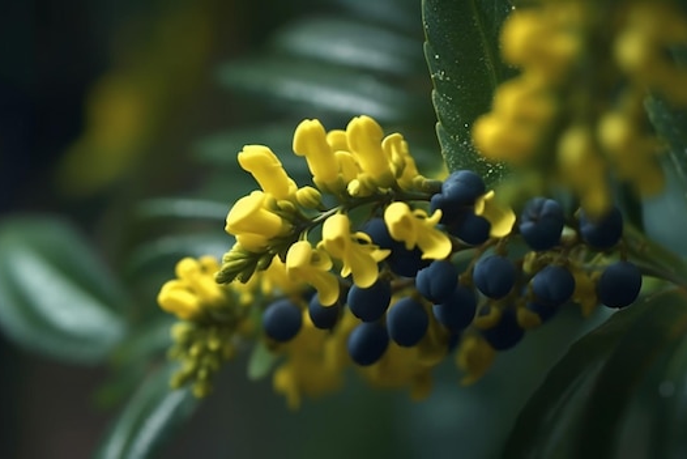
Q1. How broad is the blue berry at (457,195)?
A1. That'd be about 7 millimetres.

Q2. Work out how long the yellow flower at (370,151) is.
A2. 13 millimetres or so.

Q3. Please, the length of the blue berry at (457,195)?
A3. around 10 millimetres

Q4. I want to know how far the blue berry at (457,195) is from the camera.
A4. About 277 millimetres.

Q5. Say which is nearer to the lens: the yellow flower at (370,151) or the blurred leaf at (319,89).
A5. Pretty sure it's the yellow flower.

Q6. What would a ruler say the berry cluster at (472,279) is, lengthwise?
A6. 65 millimetres end to end.

